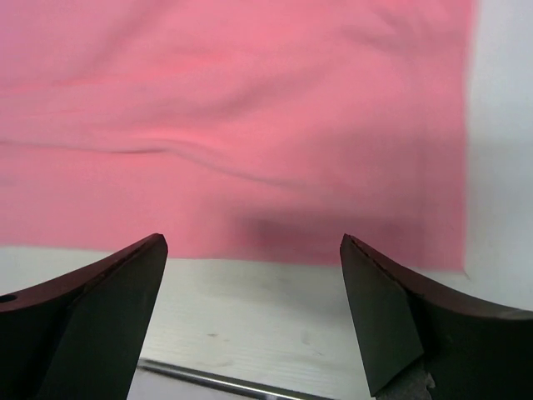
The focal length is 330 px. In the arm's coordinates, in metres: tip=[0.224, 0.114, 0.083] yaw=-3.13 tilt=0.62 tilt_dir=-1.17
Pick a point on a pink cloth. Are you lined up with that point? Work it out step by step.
Pink cloth: pixel (237, 128)
Spot straight below the gripper: (287, 195)
Error right in the picture ≈ -0.033 m
Error up in the picture ≈ 0.043 m
Picture right, in the arm's axes = (cos(yaw), sin(yaw)) = (cos(-3.13), sin(-3.13)) = (-1.000, -0.012)
Picture up, in the arm's axes = (-sin(yaw), cos(yaw)) = (0.012, -1.000)
Move = error right × picture right + error up × picture up = -0.033 × (-1.000, -0.012) + 0.043 × (0.012, -1.000) = (0.034, -0.043) m
New position = tip + move = (0.224, 0.114) + (0.034, -0.043) = (0.258, 0.071) m
Length of the move = √(0.034² + (-0.043)²) = 0.055 m
Lined up (within 0.02 m)? 0.055 ≥ 0.02, so no
